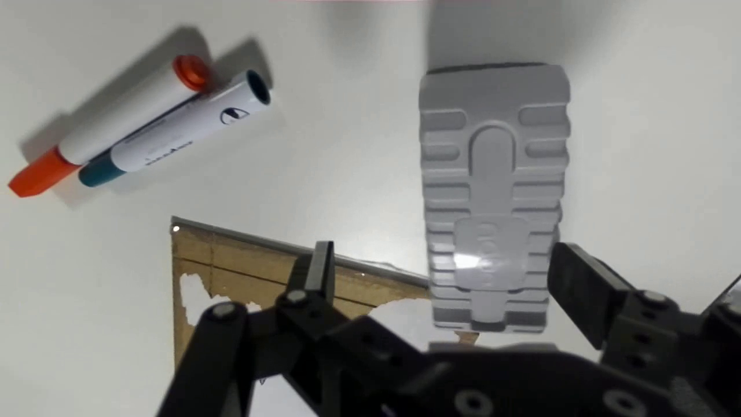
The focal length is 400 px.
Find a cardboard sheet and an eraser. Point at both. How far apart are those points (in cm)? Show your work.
Cardboard sheet: pixel (236, 261), depth: about 25.6 cm
Eraser: pixel (491, 190), depth: about 15.9 cm
Difference across the image: about 14.0 cm
Depth difference = 25.6 - 15.9 = 9.7 cm
Distance = sqrt(difference across the image^2 + depth difference^2) = sqrt(14.0^2 + 9.7^2) = 17.0 cm
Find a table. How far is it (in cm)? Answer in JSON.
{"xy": [648, 145], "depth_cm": 19.6}
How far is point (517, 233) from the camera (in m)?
0.165
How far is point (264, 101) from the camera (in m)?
0.189
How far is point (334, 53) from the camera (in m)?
0.185
